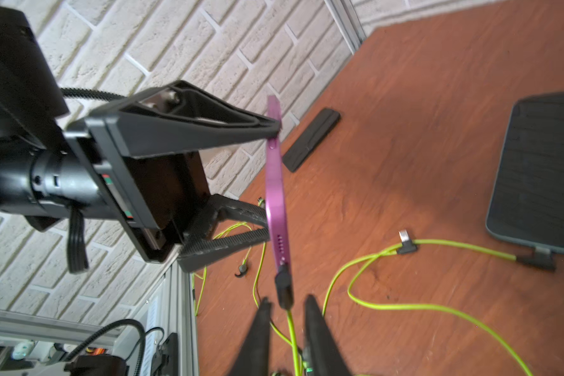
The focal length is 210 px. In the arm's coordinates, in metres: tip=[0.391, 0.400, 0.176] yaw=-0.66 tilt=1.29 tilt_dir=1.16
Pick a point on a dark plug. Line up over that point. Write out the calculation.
Dark plug: pixel (283, 287)
Spot straight below the gripper: (406, 351)
Error right in the image ≈ -0.001 m
Error up in the image ≈ 0.007 m
Image right, in the arm's axes = (cos(yaw), sin(yaw)) = (cos(-0.66), sin(-0.66)) = (0.790, -0.613)
Image up, in the arm's axes = (-sin(yaw), cos(yaw)) = (0.613, 0.790)
Move = error right × image right + error up × image up = -0.001 × (0.790, -0.613) + 0.007 × (0.613, 0.790) = (0.004, 0.006) m
Target = tip + move = (0.391, 0.400) + (0.004, 0.006) = (0.395, 0.406) m
Distance to move = √(0.004² + 0.006²) = 0.007 m
Lined up before the move (within 0.02 m)? 0.007 < 0.02, so yes
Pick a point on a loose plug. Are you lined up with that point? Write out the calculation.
Loose plug: pixel (405, 244)
Spot straight below the gripper: (406, 351)
Error right in the image ≈ 0.030 m
Error up in the image ≈ 0.082 m
Image right, in the arm's axes = (cos(yaw), sin(yaw)) = (cos(-0.66), sin(-0.66)) = (0.790, -0.613)
Image up, in the arm's axes = (-sin(yaw), cos(yaw)) = (0.613, 0.790)
Move = error right × image right + error up × image up = 0.030 × (0.790, -0.613) + 0.082 × (0.613, 0.790) = (0.074, 0.046) m
Target = tip + move = (0.391, 0.400) + (0.074, 0.046) = (0.465, 0.446) m
Distance to move = √(0.074² + 0.046²) = 0.087 m
Lined up (within 0.02 m)? 0.087 ≥ 0.02, so no
